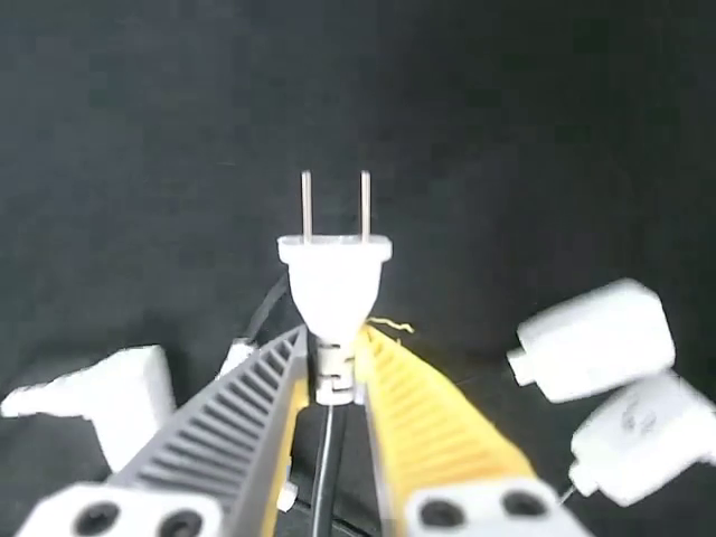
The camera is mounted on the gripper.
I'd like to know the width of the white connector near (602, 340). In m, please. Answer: 0.034 meters
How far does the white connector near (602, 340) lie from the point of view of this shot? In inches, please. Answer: 7.2 inches
